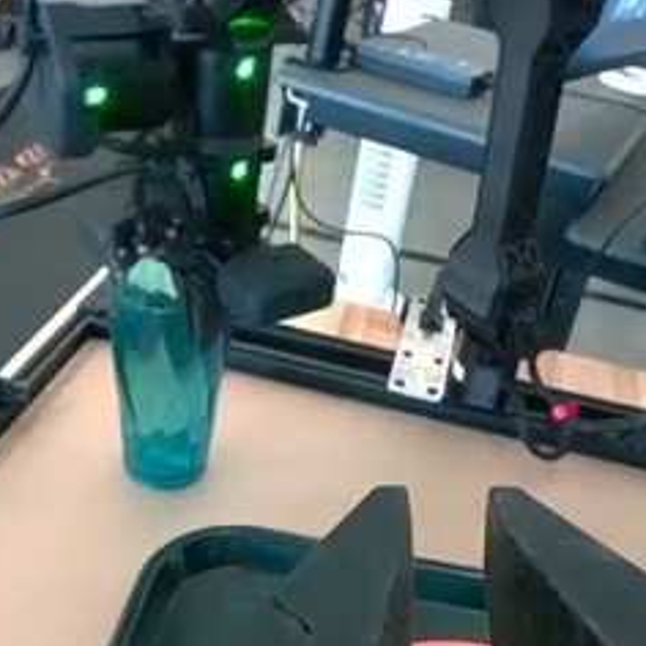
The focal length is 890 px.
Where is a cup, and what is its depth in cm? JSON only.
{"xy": [171, 324], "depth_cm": 60.6}
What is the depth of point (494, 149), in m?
0.685
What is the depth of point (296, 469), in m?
0.791
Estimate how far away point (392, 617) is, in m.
0.075
